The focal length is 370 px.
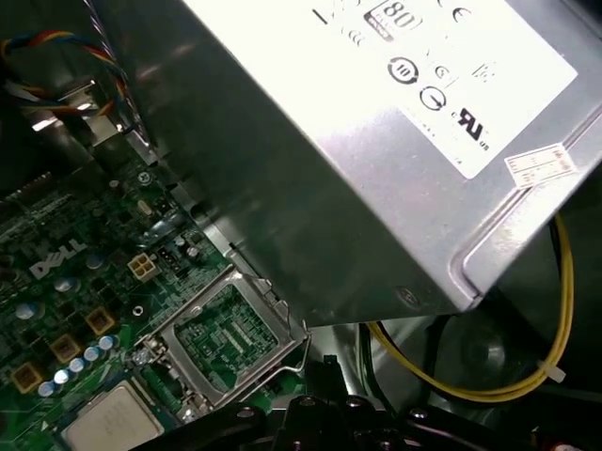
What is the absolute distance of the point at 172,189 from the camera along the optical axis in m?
0.210

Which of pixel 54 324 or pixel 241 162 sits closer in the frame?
pixel 241 162

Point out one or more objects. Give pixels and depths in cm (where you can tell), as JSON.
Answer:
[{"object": "yellow cable", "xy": [475, 396]}, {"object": "grey box", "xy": [357, 141], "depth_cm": 6.9}, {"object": "cpu", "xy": [109, 427], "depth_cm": 16.3}]

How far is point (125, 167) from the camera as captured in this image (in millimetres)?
202

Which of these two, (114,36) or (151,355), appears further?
(151,355)

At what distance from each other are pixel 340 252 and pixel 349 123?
0.107 ft

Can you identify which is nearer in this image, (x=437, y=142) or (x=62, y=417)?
(x=437, y=142)

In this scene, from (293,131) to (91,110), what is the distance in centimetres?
13.2

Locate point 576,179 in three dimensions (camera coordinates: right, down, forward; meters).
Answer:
(0.056, -0.010, 0.075)

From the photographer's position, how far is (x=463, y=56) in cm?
7.9

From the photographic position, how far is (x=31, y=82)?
5.88 inches

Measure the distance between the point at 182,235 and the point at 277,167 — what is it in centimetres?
12.5

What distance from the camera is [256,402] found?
18.1 centimetres

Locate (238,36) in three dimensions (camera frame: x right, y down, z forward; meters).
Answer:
(-0.012, -0.037, 0.071)

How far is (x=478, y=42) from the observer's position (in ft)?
0.264

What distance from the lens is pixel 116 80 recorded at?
0.150 m

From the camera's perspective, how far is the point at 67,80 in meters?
0.162

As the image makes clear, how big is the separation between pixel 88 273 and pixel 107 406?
63 millimetres
